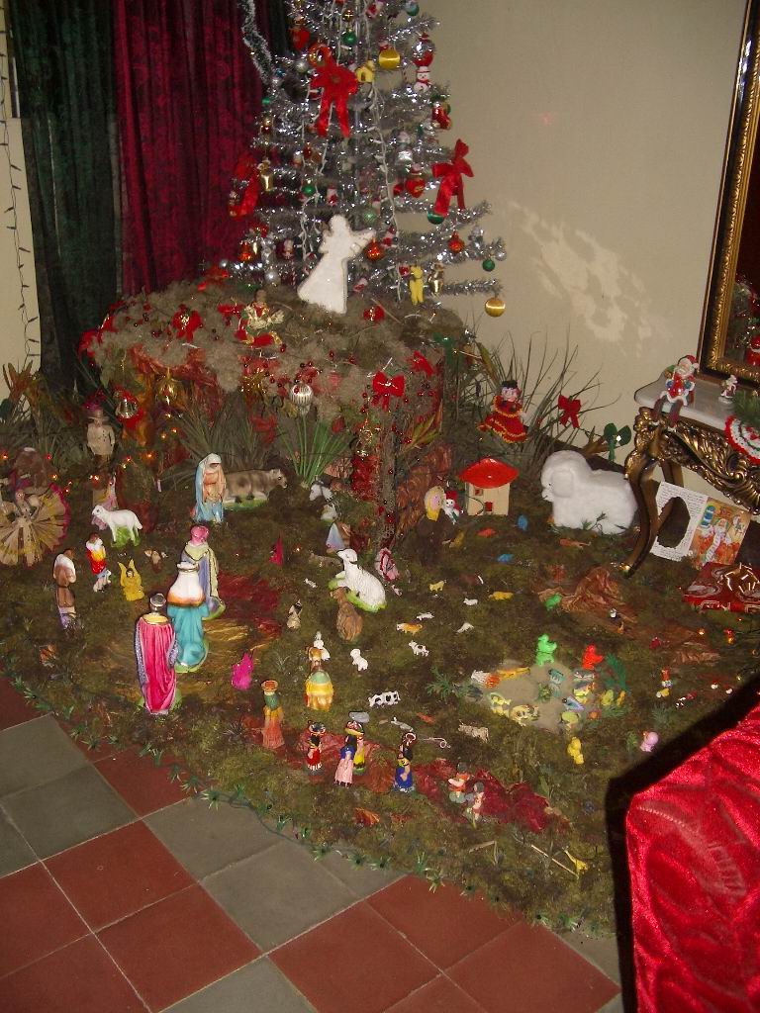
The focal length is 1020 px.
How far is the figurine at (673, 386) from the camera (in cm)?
342.0
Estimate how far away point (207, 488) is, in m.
3.753
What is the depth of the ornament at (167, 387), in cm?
340.0
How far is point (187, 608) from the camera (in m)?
2.793
